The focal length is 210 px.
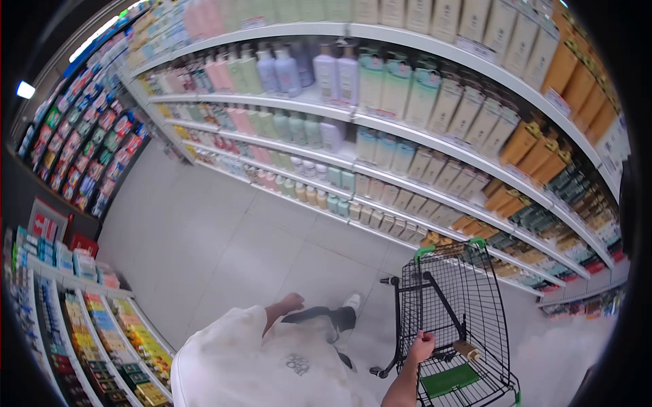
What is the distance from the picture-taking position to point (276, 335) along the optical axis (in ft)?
1.344

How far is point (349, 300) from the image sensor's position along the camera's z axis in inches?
51.80

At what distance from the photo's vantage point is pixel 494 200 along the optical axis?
0.733m

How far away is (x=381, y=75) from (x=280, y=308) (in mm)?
785

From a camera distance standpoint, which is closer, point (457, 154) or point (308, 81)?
point (457, 154)

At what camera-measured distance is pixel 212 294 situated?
1.577 meters

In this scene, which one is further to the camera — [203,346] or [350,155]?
[350,155]

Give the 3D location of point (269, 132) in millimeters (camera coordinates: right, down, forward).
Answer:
(-252, -399, 1023)

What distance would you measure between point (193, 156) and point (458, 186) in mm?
2427

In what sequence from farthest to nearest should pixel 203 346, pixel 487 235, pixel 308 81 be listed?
pixel 487 235 → pixel 308 81 → pixel 203 346

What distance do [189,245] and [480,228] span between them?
2.287 m

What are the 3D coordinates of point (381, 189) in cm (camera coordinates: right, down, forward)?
(34.1, -10.0, 108.3)

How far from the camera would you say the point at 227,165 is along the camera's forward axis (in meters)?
1.709

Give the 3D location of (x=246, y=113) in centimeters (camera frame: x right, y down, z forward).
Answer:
(-37.4, -50.0, 97.3)

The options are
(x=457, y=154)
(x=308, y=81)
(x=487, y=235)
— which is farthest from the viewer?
(x=487, y=235)

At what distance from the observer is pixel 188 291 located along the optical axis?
159.6 cm

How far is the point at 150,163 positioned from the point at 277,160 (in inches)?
85.54

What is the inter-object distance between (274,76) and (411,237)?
1.198 m

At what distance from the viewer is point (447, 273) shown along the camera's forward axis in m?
0.926

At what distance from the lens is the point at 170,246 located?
1.713 meters

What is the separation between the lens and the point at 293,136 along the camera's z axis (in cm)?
97.3

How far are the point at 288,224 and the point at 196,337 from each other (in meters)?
1.516
